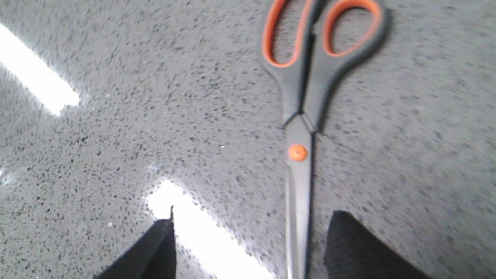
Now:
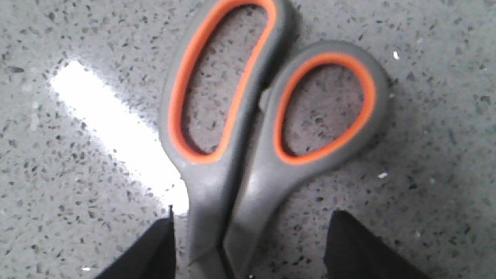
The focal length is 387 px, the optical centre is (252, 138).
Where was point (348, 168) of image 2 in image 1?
[373, 61]
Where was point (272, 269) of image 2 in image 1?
[336, 127]
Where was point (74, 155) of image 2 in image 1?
[212, 85]
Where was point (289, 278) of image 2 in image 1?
[347, 130]
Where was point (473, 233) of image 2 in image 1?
[463, 82]
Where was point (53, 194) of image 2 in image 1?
[202, 107]
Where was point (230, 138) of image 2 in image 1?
[298, 51]
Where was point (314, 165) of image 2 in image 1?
[349, 55]
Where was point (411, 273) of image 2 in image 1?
on the gripper
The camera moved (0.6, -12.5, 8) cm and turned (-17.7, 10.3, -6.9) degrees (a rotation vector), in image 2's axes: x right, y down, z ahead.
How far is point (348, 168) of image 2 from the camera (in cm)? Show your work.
Same point in image 1: (373, 61)
Lens distortion: small
Without the rotation = (373, 61) rotated by (17.7, -10.3, 6.9) degrees = (325, -57)
Parallax in y = -57 - 168 = -225 px
Pixels from centre = -57 - 138 = -195 px
Depth = (focal length * move down - pixels from centre * move ahead) / parallax = (387 * (-12.5) - (-195) * 8) / (-225) = (-4837.5 - (-1560)) / (-225) = -3277.5 / (-225) = 14.6 cm
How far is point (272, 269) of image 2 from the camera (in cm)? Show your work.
Same point in image 1: (336, 127)
Lens distortion: small
Without the rotation = (336, 127) rotated by (17.7, -10.3, 6.9) degrees = (276, 11)
Parallax in y = 11 - 269 = -258 px
Pixels from centre = 11 - 138 = -127 px
Depth = (focal length * move down - pixels from centre * move ahead) / parallax = (387 * (-12.5) - (-127) * 8) / (-258) = (-4837.5 - (-1016)) / (-258) = -3821.5 / (-258) = 14.8 cm
